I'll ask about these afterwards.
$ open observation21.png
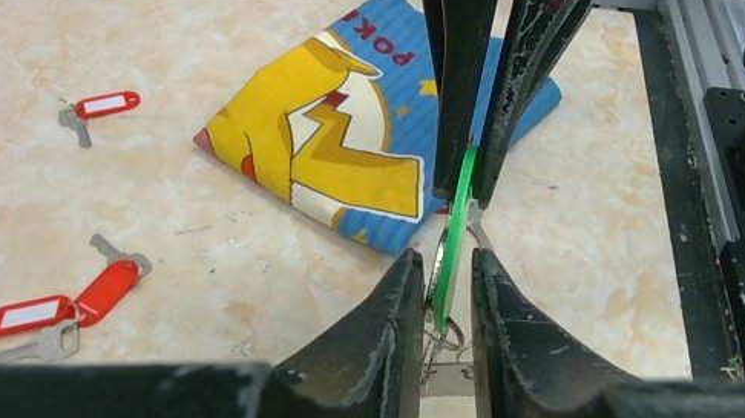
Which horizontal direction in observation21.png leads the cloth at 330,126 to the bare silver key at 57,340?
left
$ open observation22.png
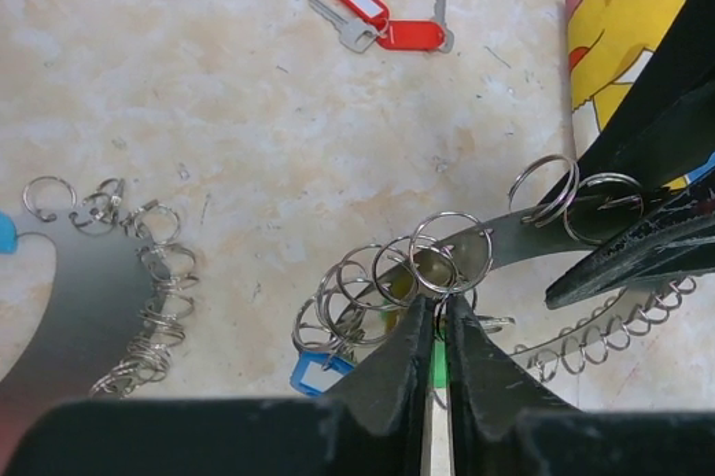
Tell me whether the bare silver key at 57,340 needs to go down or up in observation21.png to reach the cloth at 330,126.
up
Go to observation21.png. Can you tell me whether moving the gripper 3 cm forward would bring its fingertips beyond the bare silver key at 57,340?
no
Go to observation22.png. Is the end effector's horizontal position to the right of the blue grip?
yes
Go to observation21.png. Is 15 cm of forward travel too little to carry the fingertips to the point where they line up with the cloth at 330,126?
yes
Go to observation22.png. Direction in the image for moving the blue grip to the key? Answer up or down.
up
